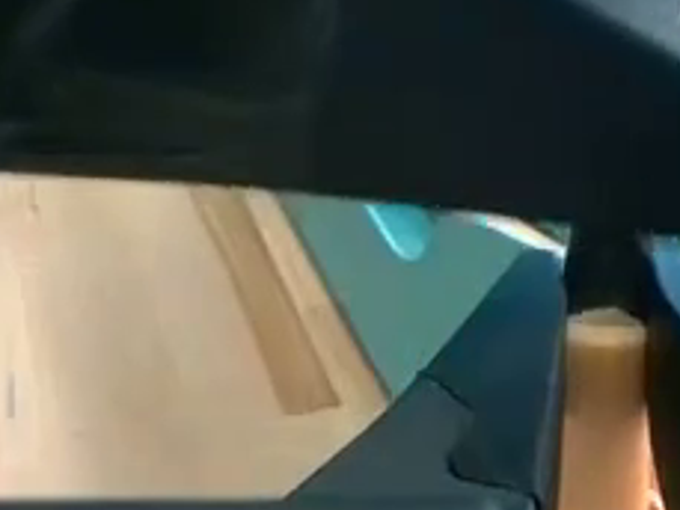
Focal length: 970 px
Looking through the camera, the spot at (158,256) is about 42.9 centimeters away.
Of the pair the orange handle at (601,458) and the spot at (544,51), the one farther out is the orange handle at (601,458).
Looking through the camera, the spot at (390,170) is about 8.4 centimeters away.
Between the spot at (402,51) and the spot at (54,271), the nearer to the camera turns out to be the spot at (402,51).
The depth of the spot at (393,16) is 7.6 centimeters.
